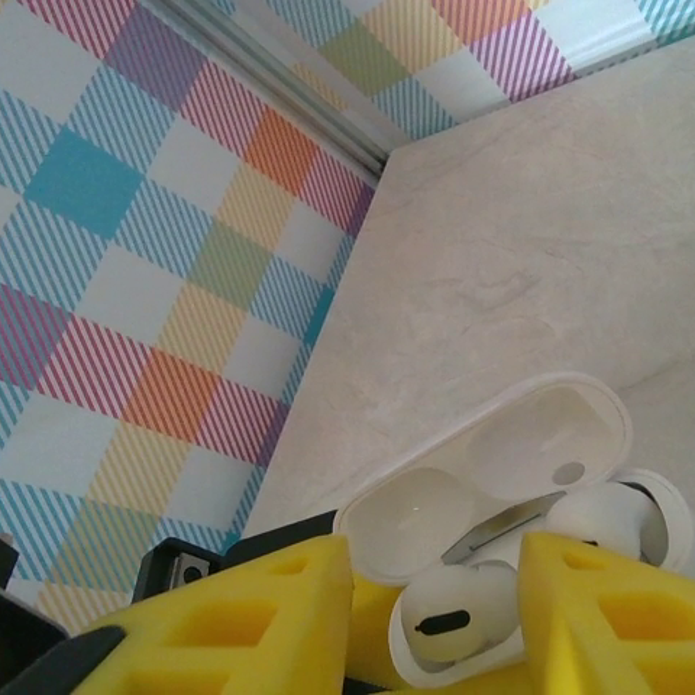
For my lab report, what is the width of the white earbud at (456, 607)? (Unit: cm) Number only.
2.0
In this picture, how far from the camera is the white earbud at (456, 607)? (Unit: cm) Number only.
9.3
